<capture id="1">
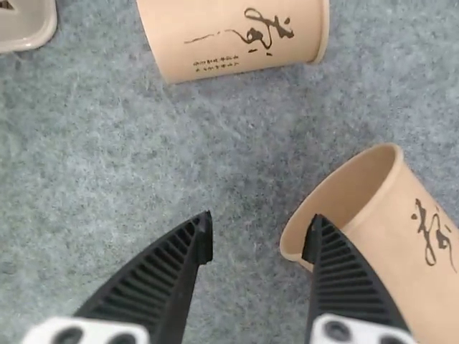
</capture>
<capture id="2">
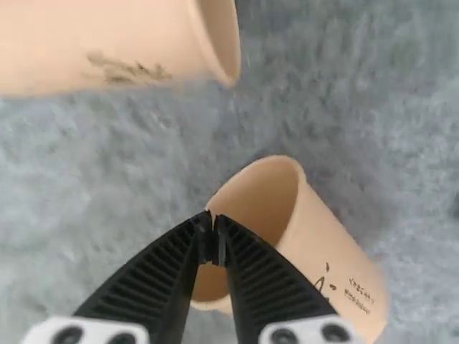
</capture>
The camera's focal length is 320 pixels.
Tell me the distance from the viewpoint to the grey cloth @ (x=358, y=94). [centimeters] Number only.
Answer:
15.5
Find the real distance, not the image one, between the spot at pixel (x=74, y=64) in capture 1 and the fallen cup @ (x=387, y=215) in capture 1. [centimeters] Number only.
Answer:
19.5
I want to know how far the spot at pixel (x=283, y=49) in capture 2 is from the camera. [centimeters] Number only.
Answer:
14.8
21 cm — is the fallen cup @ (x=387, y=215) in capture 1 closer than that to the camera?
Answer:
Yes.
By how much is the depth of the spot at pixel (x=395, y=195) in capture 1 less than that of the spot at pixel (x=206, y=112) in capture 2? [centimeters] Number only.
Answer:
3.4
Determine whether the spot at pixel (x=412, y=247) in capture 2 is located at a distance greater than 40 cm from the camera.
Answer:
No.
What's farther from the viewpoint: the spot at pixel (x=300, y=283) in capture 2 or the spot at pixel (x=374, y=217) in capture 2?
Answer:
spot at pixel (x=374, y=217) in capture 2
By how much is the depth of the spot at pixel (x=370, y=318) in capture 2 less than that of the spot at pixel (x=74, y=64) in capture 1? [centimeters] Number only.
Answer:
3.2
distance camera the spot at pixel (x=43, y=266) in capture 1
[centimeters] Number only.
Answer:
17.9
